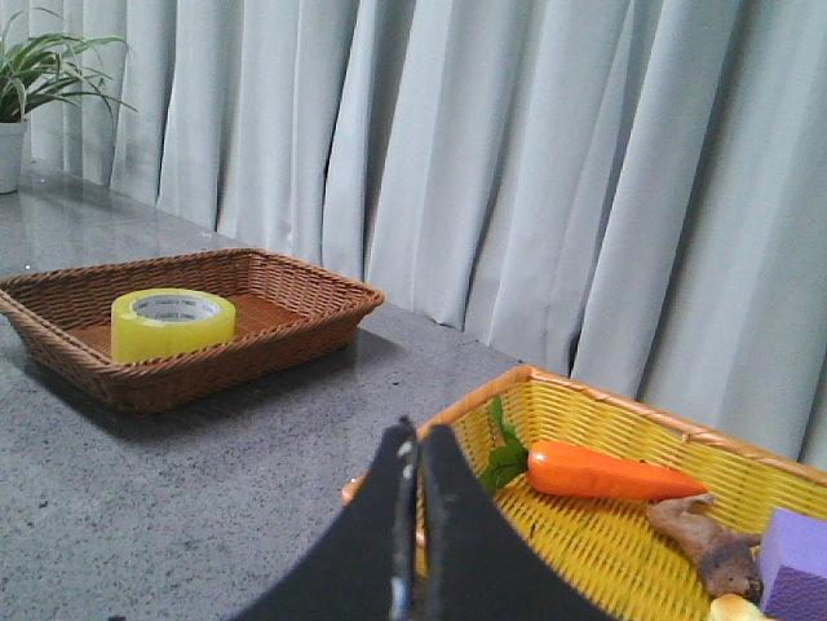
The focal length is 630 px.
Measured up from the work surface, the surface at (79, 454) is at 0cm.
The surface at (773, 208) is 24cm above the work surface.
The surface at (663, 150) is 27cm above the work surface.
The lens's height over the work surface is 29cm.
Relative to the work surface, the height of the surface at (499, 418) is 5cm.
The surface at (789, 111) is 32cm above the work surface.
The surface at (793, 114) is 32cm above the work surface.
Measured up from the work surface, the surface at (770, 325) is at 13cm.
